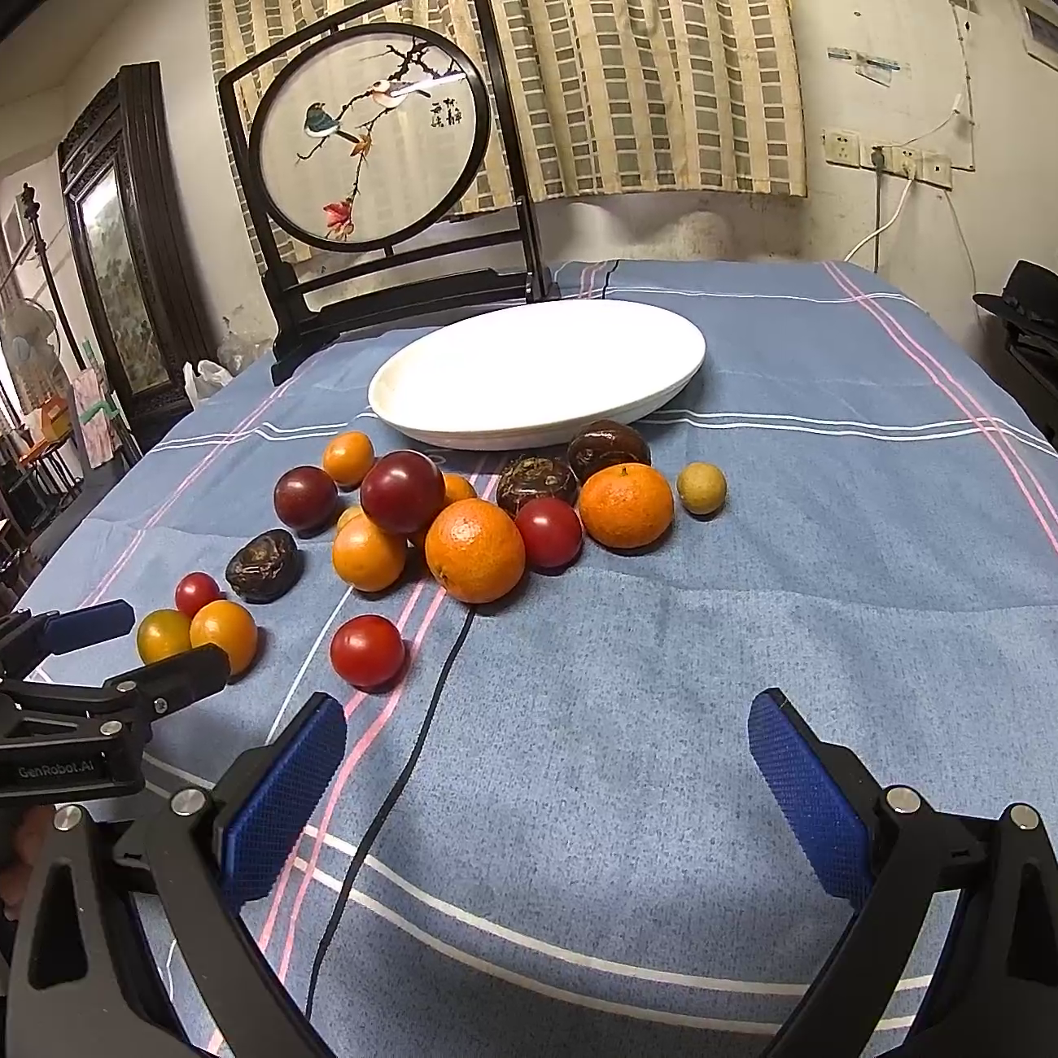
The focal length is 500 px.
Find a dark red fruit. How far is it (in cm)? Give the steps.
Location: (404, 494)
Edge pixels: (378, 525), (428, 458)
Size in the image = sqrt((428 - 378)^2 + (525 - 458)^2) = 84 px
True size: about 3.8 cm
Depth = focal length * true size / size in the image = 500 * 3.8 / 84 = 22.6 cm
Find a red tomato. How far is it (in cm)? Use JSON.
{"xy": [368, 652], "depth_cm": 19.0}
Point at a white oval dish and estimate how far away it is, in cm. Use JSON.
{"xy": [504, 380], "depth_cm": 39.2}
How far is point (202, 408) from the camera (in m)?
0.539
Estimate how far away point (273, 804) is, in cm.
7.1
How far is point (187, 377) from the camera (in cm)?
110.5
